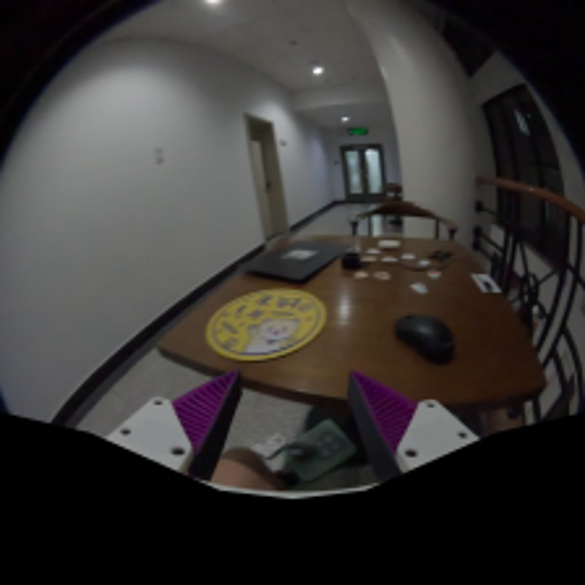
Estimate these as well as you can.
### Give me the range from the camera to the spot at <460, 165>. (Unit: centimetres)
about 105 centimetres

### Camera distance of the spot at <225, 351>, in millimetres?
about 348 millimetres

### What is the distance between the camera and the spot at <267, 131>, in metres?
about 3.15 metres

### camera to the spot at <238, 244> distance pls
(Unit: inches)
about 110 inches

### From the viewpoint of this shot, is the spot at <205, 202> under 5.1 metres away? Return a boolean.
true

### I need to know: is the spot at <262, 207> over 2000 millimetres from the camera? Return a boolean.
true

